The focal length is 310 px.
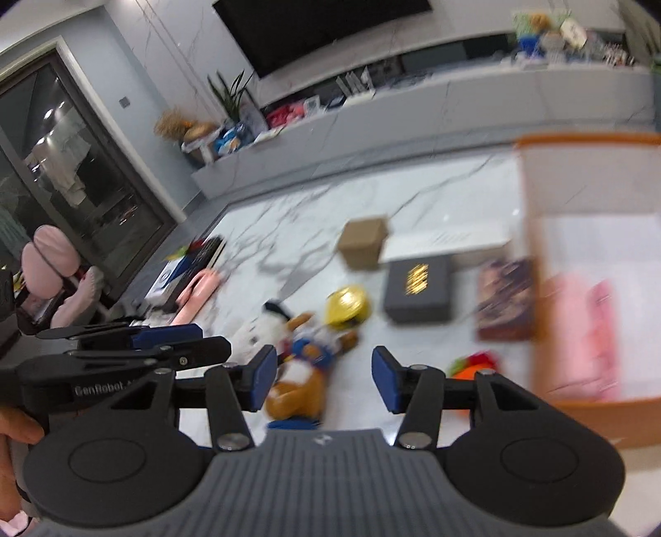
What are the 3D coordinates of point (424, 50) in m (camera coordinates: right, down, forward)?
(0.551, -1.294, 1.305)

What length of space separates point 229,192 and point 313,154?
87.9cm

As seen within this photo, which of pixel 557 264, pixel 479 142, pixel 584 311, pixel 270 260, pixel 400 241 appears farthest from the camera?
pixel 479 142

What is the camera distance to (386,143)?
159.5 cm

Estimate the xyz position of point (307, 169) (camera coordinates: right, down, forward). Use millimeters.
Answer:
(-120, -715, 1890)

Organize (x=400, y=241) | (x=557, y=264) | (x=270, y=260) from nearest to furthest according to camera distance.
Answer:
(x=557, y=264) < (x=400, y=241) < (x=270, y=260)

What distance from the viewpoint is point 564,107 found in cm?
98.7

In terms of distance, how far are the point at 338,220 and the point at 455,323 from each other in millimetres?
290

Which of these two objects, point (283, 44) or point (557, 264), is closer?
point (557, 264)

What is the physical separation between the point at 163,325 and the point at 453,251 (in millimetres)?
477

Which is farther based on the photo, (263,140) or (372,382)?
(263,140)

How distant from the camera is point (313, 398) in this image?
0.263 metres

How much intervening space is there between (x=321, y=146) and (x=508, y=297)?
1.737m

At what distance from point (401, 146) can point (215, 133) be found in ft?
4.608

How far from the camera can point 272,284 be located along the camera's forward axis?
0.471 metres

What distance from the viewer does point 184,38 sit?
153.8cm

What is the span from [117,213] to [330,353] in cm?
272.8

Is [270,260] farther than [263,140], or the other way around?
[263,140]

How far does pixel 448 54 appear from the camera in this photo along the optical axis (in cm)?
126.9

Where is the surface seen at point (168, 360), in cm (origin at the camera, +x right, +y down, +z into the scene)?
(-9.7, 4.9, 16.7)

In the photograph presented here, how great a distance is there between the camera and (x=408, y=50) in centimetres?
130.8

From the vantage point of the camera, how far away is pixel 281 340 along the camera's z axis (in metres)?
0.306

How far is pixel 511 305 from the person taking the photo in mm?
241
